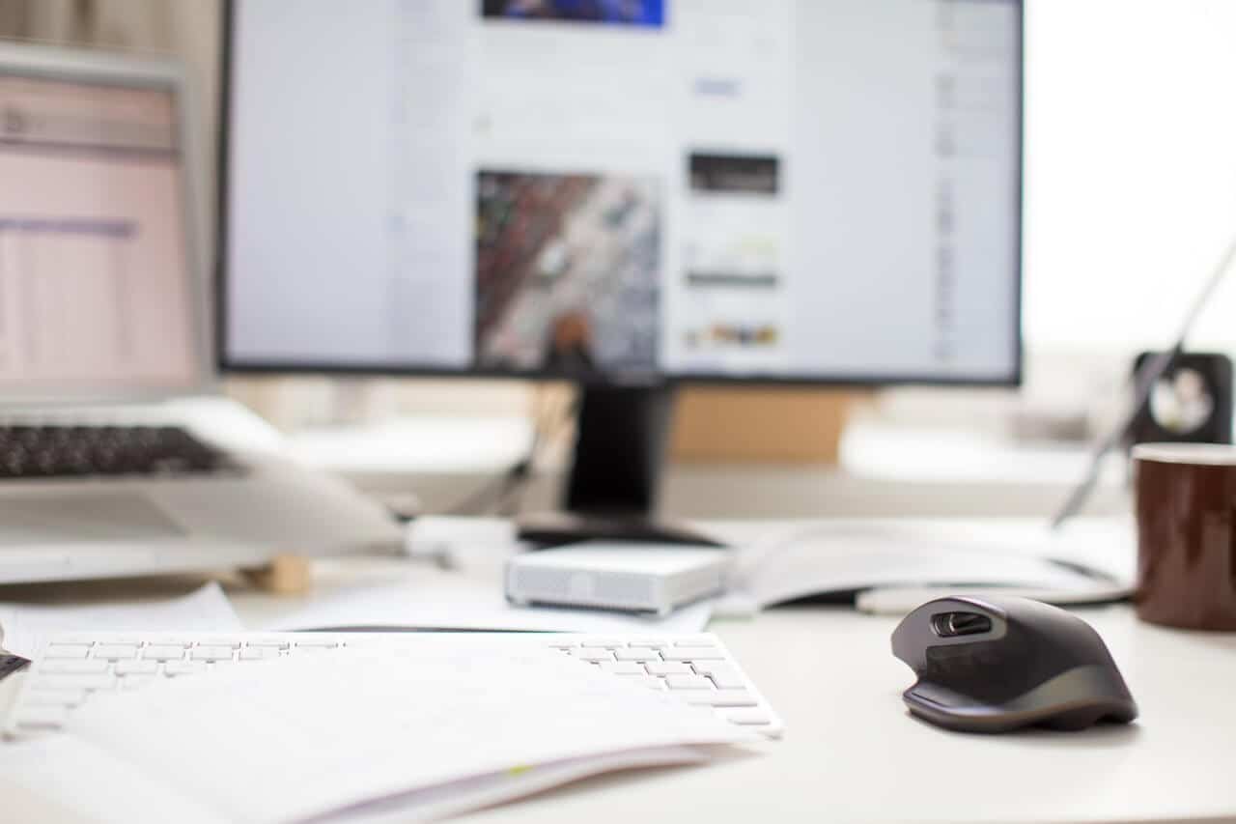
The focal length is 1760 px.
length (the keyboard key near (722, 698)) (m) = 0.036
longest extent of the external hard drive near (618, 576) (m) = 0.132
